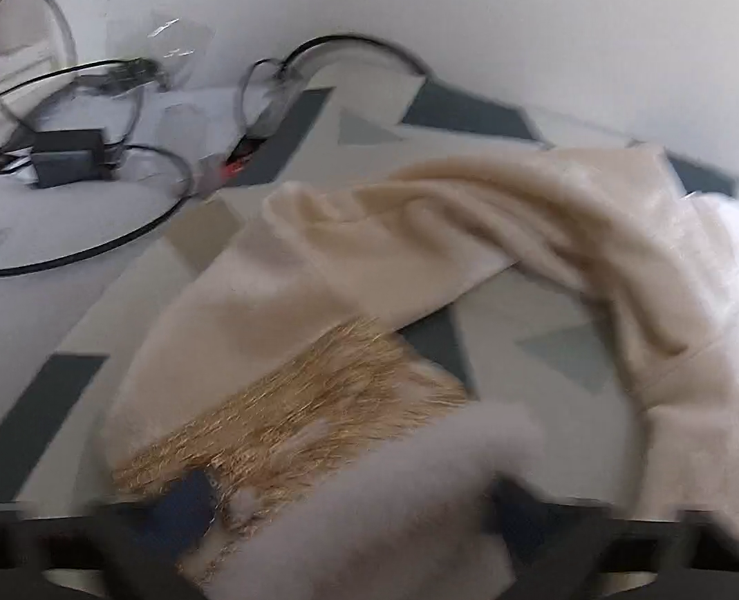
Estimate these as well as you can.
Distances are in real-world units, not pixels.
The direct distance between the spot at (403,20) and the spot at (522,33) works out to 3.9 inches.
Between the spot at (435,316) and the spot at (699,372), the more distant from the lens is the spot at (435,316).
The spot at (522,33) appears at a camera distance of 14.6 inches.
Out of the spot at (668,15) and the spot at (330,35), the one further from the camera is the spot at (330,35).
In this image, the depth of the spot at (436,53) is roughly 15.9 inches.
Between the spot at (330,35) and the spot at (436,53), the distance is 3.6 inches.
